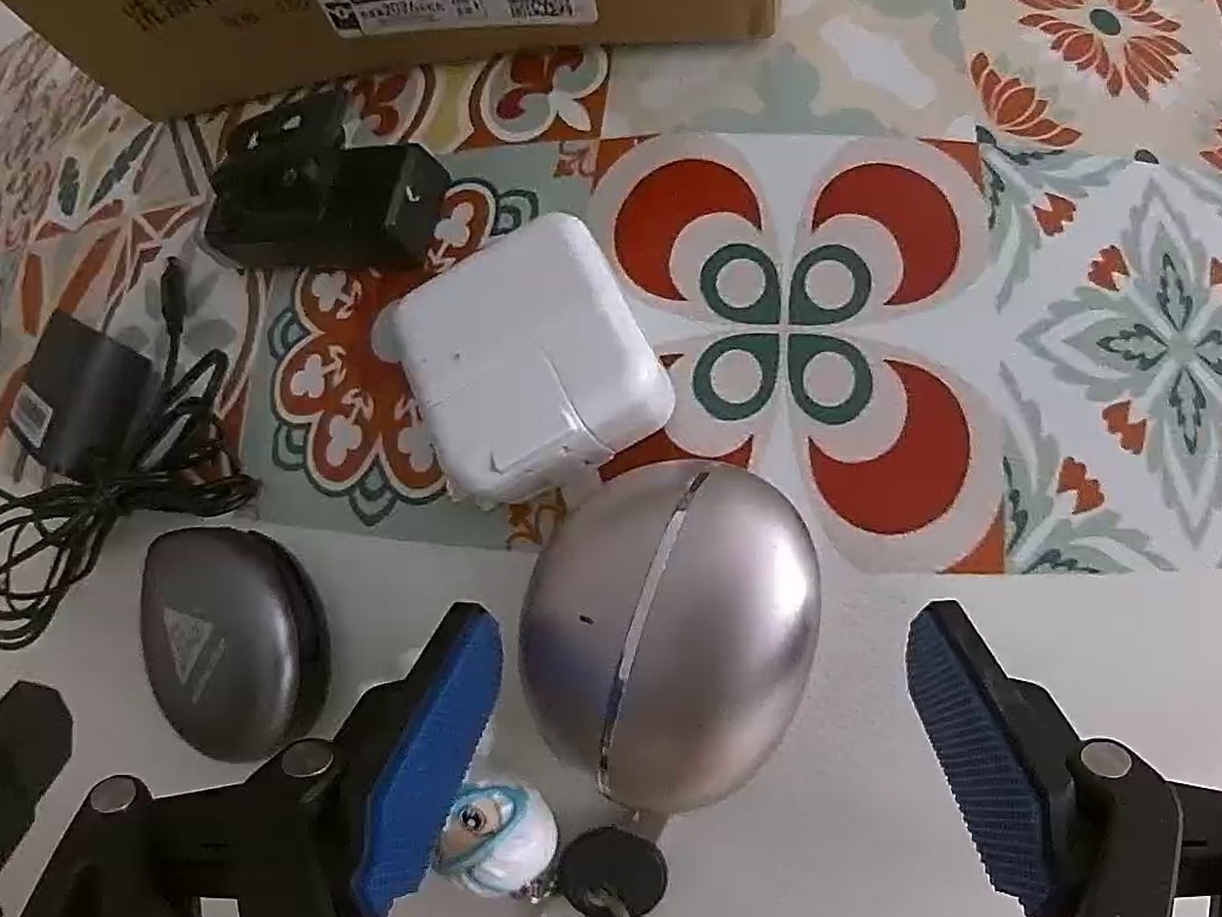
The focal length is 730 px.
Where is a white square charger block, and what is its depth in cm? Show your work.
Pixel: (530, 364)
Edge pixels: (423, 415), (628, 309)
Size in the image = √((628 − 423)² + (415 − 309)²) = 231 px
Real size ≈ 4.2 cm
Distance from the camera = focal length × real size ÷ size in the image = 730 × 4.2 ÷ 231 = 13.3 cm
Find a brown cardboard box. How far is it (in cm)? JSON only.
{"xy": [164, 29], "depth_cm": 14.5}
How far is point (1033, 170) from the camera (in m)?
0.151
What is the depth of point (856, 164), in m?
0.157
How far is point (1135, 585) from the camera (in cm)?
12.9
